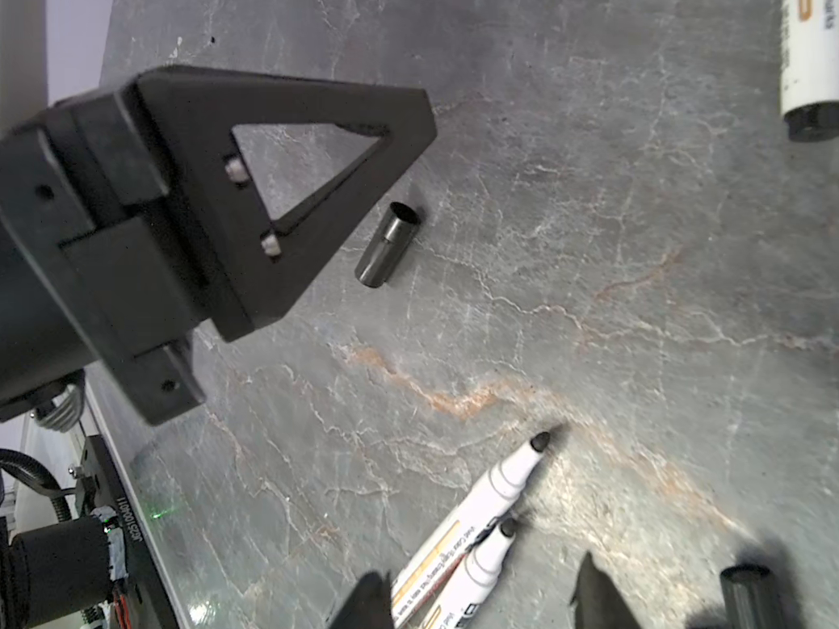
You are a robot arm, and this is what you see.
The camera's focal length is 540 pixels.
Question: Suppose the black cap near (815, 123) gets flicked horizontally so it crosses the whole picture before leaving. Does it go left or right?
Answer: left

Question: Does hugging the right side of the frame give more or less clearance from the black cap near (815, 123) than hugging the left side?
Answer: less

